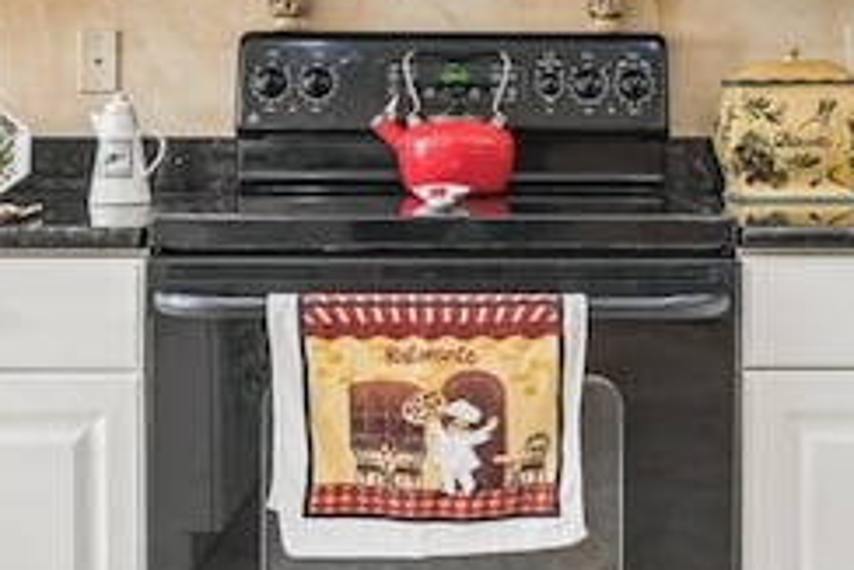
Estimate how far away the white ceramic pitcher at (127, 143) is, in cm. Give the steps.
Opposite edges: (123, 92), (119, 208)
Actual size ≈ 16.9 cm
Size in the image = sqrt((123 - 119)^2 + (208 - 92)^2) = 116 px
Focal length ≈ 1300 px
Depth = focal length * actual size / size in the image = 1300 * 16.9 / 116 = 189.4 cm
